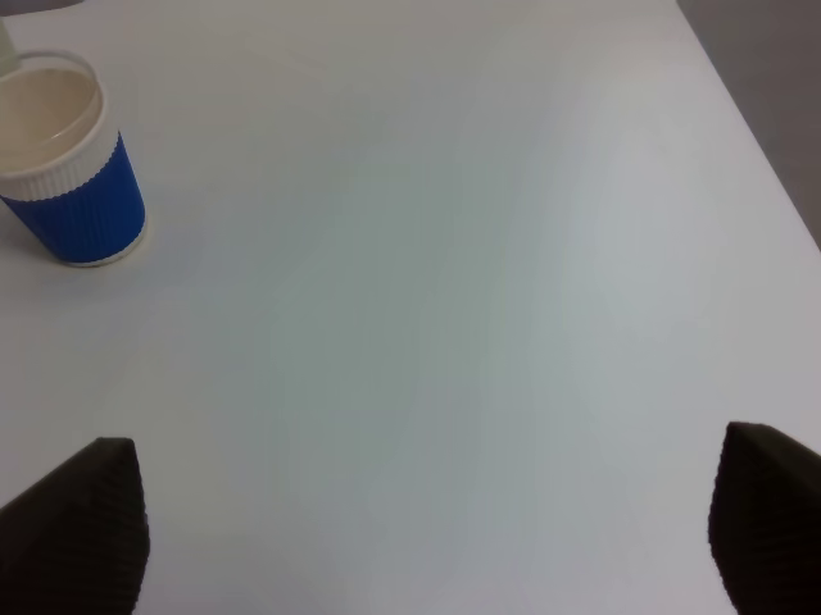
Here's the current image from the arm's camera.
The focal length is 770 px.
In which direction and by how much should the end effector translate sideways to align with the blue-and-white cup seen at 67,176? 17.0 centimetres left
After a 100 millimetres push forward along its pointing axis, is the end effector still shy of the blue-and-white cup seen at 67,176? yes
